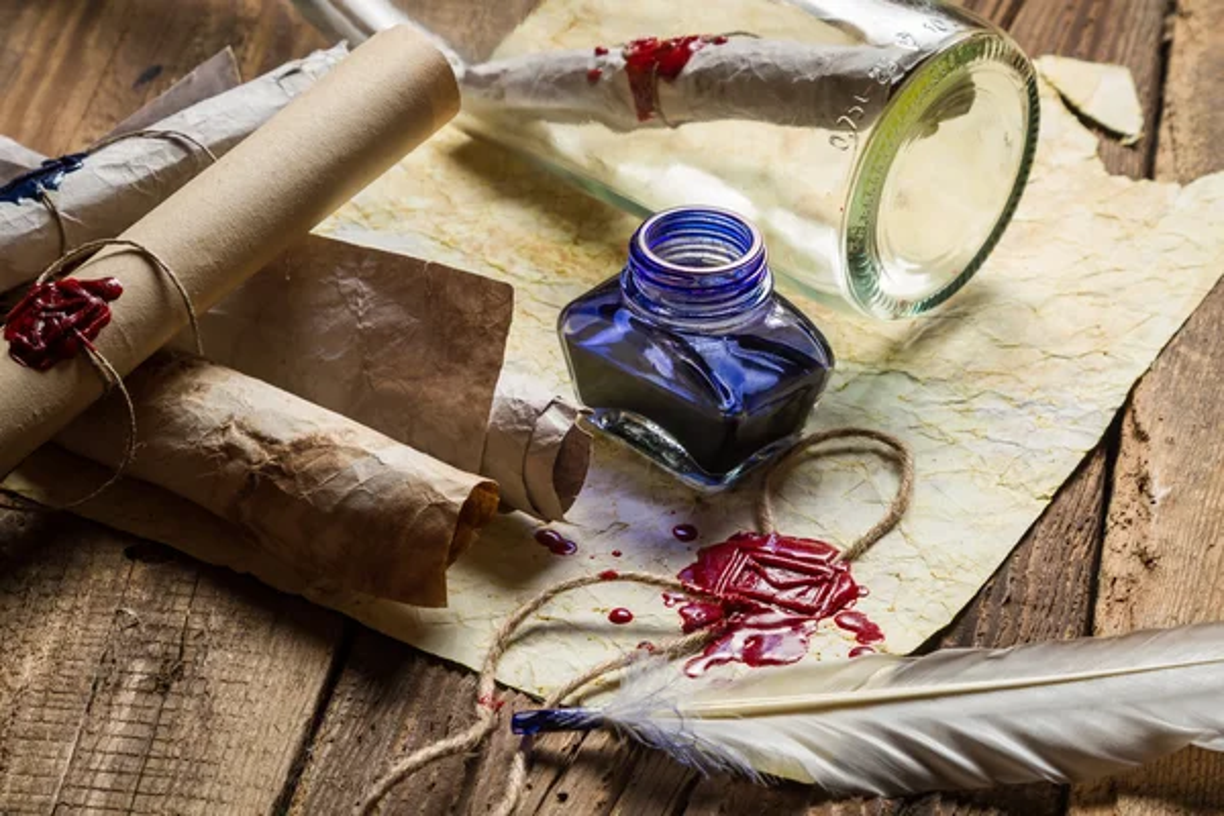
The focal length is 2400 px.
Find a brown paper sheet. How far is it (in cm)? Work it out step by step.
Location: (292, 476)
Endpoints: (100, 402), (464, 545)
Span in pixels = sqrt((464 - 100)^2 + (545 - 402)^2) = 391 px
True span ≈ 8.9 cm
Distance from the camera = focal length * true span / span in pixels = 2400 * 8.9 / 391 = 54.6 cm
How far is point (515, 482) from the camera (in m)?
0.565
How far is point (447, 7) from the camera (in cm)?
68.9
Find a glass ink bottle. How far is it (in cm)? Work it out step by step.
Location: (696, 349)
Endpoints: (639, 229), (751, 468)
Span in pixels = sqrt((751 - 639)^2 + (468 - 229)^2) = 264 px
True span ≈ 6.3 cm
Distance from the camera = focal length * true span / span in pixels = 2400 * 6.3 / 264 = 57.3 cm
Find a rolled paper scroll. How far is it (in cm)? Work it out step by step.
Location: (688, 82)
Endpoints: (464, 90), (904, 74)
Span in pixels = sqrt((904 - 464)^2 + (90 - 74)^2) = 440 px
True span ≈ 11.5 cm
Distance from the camera = focal length * true span / span in pixels = 2400 * 11.5 / 440 = 62.7 cm
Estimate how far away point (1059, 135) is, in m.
0.693
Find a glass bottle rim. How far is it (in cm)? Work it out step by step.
Location: (888, 151)
Endpoints: (859, 311), (994, 33)
Span in pixels = sqrt((994 - 859)^2 + (311 - 33)^2) = 309 px
True span ≈ 7.7 cm
Distance from the camera = focal length * true span / span in pixels = 2400 * 7.7 / 309 = 59.8 cm
